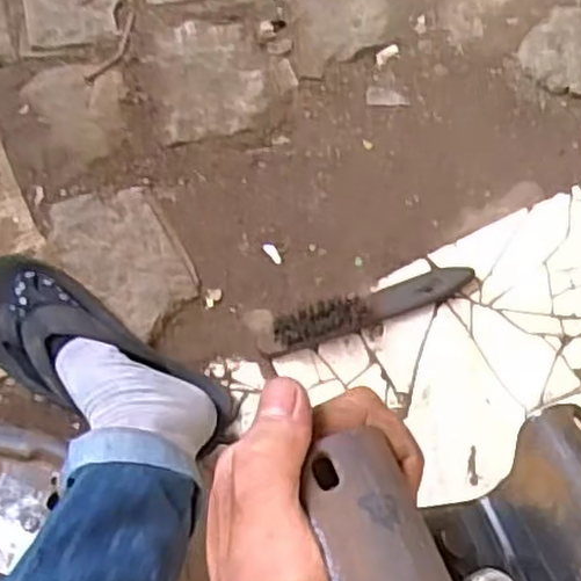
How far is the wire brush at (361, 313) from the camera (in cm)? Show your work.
Edges: (254, 334), (473, 279)
True size across the line of sight ≈ 23.2 cm
Size in the image = √((473 − 254)² + (334 − 279)²) = 226 px
Focal length ≈ 810 px
Depth = focal length × true size / size in the image = 810 × 23.2 / 226 = 83.2 cm
